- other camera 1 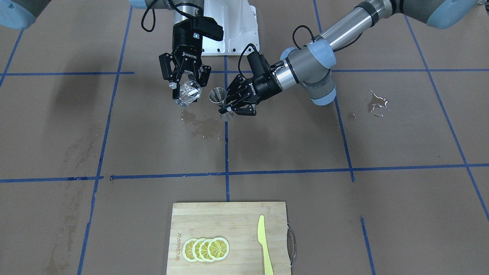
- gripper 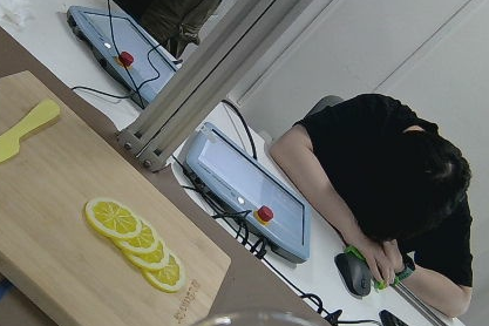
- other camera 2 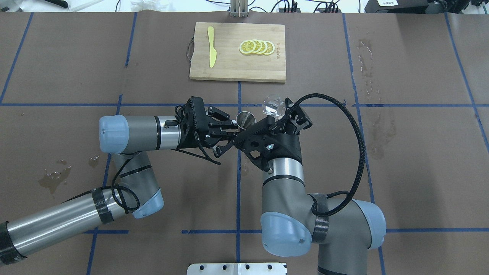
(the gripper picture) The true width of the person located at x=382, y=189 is 0.3 m.
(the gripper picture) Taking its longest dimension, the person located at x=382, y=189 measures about 0.6 m.
